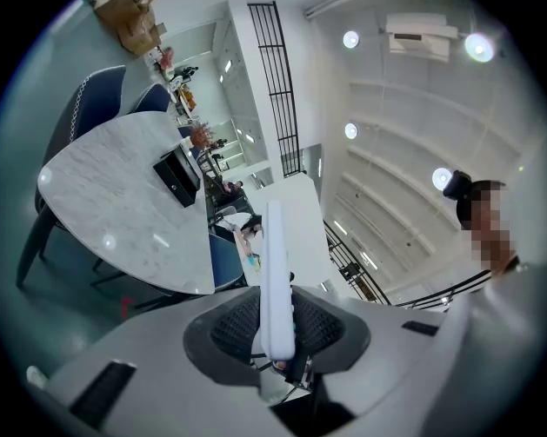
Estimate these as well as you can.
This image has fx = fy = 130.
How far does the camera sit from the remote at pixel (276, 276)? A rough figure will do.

Relative to the camera, the remote at pixel (276, 276) sits at a depth of 0.1 m.

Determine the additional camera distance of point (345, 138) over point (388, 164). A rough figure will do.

Point (345, 138) is farther from the camera than point (388, 164) by 1.1 m.

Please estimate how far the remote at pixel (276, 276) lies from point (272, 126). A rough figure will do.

A straight line from the remote at pixel (276, 276) to point (272, 126) would be 4.6 m long.

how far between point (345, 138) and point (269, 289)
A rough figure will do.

Point (345, 138) and point (269, 289) are 6.2 m apart.

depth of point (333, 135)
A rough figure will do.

Point (333, 135) sits 4.4 m from the camera.

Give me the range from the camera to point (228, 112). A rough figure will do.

From the viewpoint of this photo, point (228, 112) is 4.6 m away.

